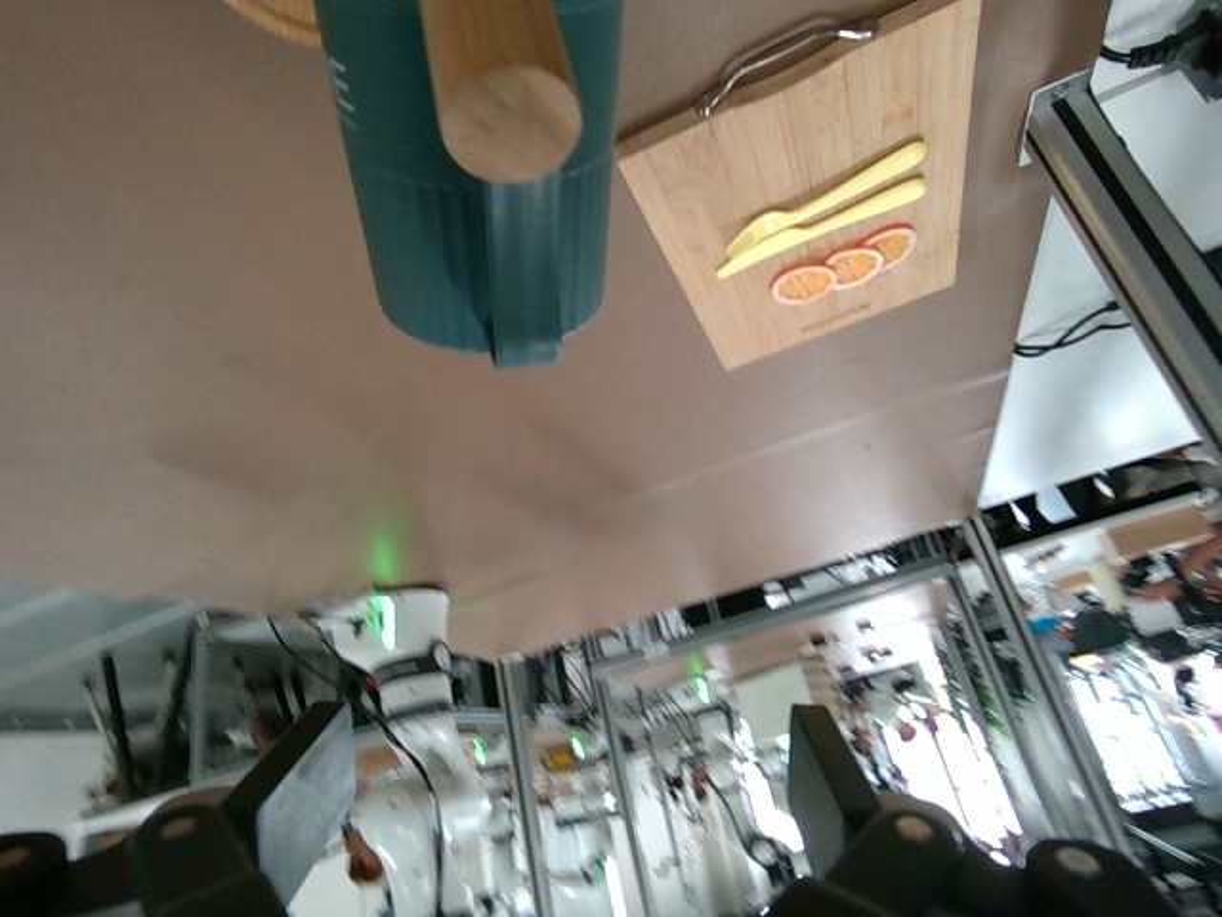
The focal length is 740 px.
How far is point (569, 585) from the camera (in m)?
1.418
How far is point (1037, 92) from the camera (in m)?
0.532
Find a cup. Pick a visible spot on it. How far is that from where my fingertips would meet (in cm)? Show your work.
Where the fingertips would meet: at (570, 746), depth: about 16.4 cm
Cup: at (480, 230), depth: about 15.8 cm
Forward = object depth - fingertip depth = 15.8 - 16.4 = -0.6 cm
Right of the fingertips: about -1.9 cm
Down from the fingertips: about -11.3 cm
Straight-line distance = sqrt(forward^2 + right^2 + down^2) = sqrt((-0.6)^2 + (-1.9)^2 + (-11.3)^2) = 11.5 cm
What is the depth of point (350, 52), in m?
0.138
